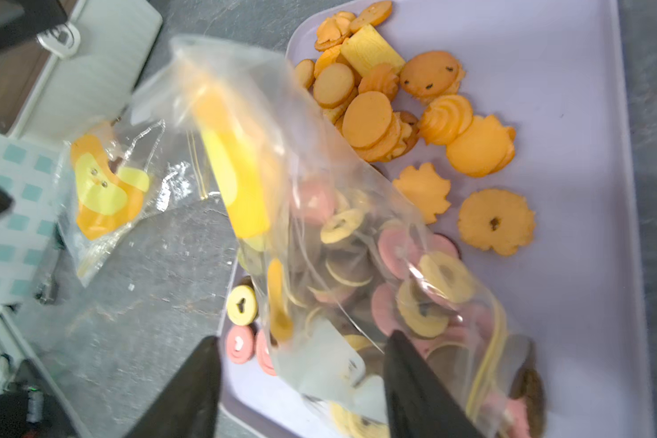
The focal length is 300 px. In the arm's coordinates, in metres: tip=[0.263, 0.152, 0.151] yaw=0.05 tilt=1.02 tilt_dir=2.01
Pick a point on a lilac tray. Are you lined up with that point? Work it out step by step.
Lilac tray: pixel (520, 9)
Going straight down, the gripper lands at: (406, 351)
Error right in the image: about 0.120 m
Error up in the image: about 0.224 m
Image right, in the arm's axes = (cos(yaw), sin(yaw)) = (cos(0.05), sin(0.05)) = (0.999, 0.050)
Image up, in the arm's axes = (-sin(yaw), cos(yaw)) = (-0.050, 0.999)
Move = error right * image right + error up * image up = 0.120 * (0.999, 0.050) + 0.224 * (-0.050, 0.999) = (0.109, 0.230) m
Goal = tip + move = (0.263, 0.152) + (0.109, 0.230) = (0.372, 0.382) m
Length of the move = sqrt(0.109^2 + 0.230^2) = 0.255 m
Lined up (within 0.02 m)? 0.255 >= 0.02, so no
